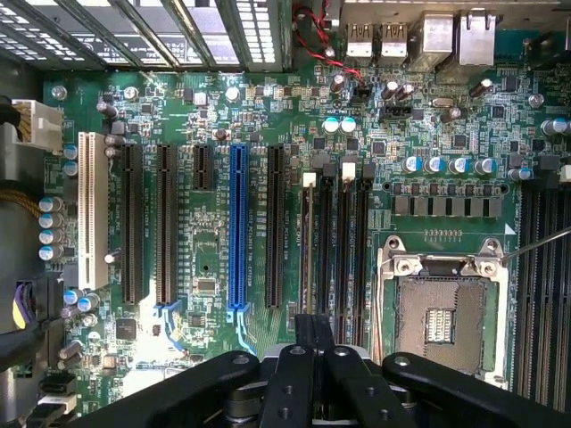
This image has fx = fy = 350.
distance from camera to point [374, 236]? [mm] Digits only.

200

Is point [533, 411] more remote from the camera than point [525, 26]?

no

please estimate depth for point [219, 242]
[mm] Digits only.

203

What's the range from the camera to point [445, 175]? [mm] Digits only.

198

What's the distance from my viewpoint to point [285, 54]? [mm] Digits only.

180

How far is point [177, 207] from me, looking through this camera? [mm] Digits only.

203

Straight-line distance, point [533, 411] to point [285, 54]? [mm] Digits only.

172

